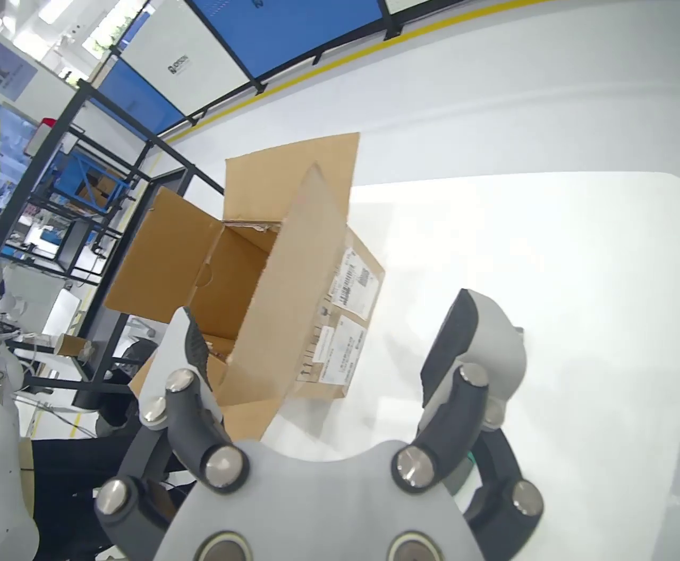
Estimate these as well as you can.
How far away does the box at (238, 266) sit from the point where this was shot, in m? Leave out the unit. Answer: 0.558
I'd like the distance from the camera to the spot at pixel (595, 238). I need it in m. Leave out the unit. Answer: 0.317
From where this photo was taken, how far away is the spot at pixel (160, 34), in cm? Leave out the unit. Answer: 214.4
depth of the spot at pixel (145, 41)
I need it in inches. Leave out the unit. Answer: 87.4
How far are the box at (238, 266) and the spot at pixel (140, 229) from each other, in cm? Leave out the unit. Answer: 19.0
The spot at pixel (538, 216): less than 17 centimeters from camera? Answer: no
